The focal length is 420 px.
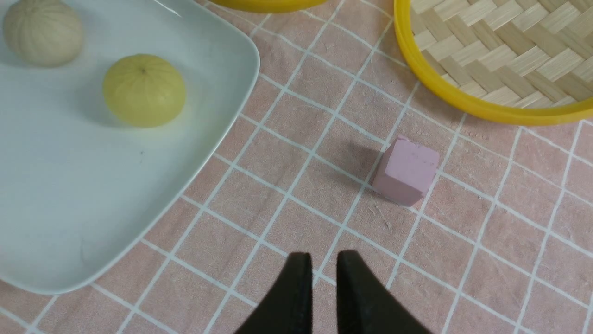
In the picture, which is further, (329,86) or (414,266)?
(329,86)

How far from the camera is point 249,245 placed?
0.301 metres

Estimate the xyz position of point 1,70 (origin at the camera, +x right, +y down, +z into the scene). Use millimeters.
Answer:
(-231, -79, 318)

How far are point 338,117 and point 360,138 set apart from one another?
0.024 meters

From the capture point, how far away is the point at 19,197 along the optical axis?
0.289 metres

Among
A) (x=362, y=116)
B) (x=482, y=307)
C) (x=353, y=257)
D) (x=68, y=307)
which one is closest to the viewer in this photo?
(x=353, y=257)

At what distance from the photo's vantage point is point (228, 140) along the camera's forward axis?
328mm

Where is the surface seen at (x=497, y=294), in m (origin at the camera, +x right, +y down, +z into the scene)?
(0.141, 0.088, 0.310)

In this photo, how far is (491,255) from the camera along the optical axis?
0.320 m

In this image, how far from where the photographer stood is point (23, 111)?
0.310 meters

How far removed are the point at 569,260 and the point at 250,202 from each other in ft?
0.818

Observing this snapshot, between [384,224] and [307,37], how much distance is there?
0.176m

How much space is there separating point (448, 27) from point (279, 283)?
35.7 centimetres

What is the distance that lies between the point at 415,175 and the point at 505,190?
0.307ft

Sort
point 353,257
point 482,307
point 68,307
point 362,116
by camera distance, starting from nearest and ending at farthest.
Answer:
point 353,257
point 68,307
point 482,307
point 362,116

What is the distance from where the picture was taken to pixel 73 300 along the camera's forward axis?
0.900 ft

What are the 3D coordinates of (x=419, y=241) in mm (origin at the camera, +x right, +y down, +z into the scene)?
(86, 50, 317)

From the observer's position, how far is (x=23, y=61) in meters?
0.323

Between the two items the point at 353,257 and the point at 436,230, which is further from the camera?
the point at 436,230

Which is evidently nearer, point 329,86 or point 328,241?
point 328,241

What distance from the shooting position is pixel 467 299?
30.6 centimetres

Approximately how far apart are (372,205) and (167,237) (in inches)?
5.99

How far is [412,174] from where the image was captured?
11.72 inches
